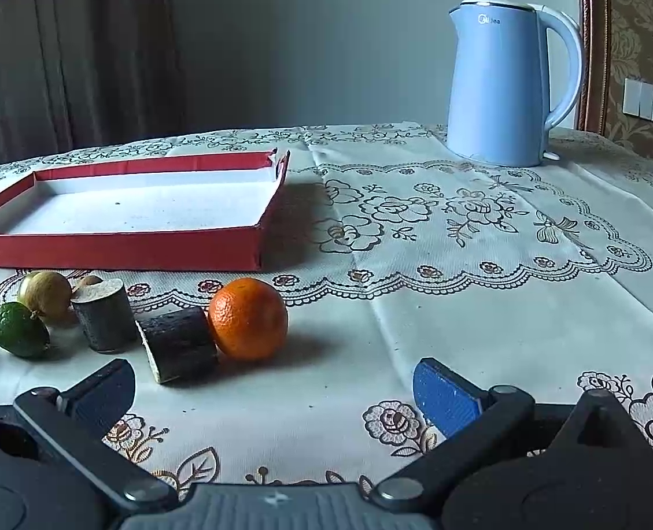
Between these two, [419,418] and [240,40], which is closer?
[419,418]

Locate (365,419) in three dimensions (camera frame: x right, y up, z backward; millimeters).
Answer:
(18, -67, -180)

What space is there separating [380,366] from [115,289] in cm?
15.4

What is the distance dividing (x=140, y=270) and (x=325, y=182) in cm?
23.0

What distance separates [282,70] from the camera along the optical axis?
1190 mm

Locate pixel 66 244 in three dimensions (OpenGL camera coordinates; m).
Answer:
(-0.196, 0.016, -0.287)

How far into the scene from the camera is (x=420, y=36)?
1025 mm

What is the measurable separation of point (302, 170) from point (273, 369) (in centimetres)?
32.6

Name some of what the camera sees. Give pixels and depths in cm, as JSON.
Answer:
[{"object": "light blue kettle", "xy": [508, 84], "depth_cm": 50.5}, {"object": "empty red tray", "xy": [106, 254], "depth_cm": 29.2}]

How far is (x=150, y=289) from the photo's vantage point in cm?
28.3

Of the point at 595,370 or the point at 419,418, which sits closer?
the point at 419,418

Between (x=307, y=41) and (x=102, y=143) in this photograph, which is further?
(x=307, y=41)

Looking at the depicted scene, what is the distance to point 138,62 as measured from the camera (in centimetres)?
113.2

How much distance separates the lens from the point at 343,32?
1087 mm

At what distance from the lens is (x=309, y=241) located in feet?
1.138

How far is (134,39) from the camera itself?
1.077m

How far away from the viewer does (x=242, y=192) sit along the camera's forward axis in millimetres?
432

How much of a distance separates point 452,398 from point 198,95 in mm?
1395
